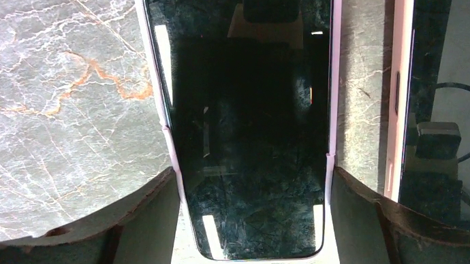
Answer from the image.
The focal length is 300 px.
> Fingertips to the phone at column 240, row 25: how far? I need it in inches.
2.8
